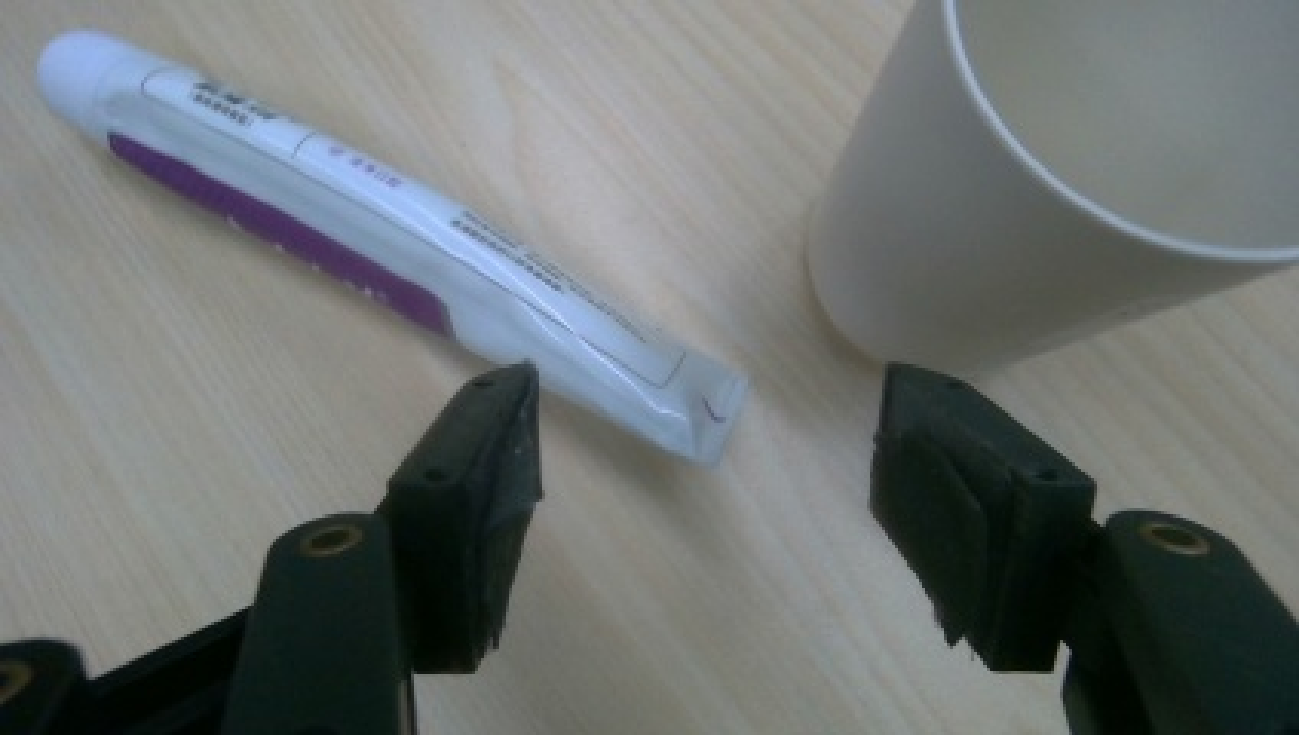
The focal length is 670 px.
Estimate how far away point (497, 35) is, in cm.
20.2
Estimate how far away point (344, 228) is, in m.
0.162
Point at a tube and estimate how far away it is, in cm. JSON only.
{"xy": [298, 191], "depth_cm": 16.2}
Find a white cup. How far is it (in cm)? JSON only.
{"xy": [1061, 191], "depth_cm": 8.8}
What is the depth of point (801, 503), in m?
0.173
